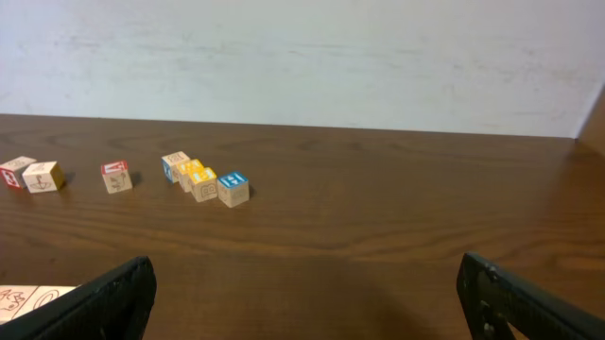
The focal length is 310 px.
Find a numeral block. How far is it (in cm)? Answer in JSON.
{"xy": [233, 185], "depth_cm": 37.4}
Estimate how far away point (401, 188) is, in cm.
43.8
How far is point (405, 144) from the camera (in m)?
0.563
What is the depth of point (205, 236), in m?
0.340
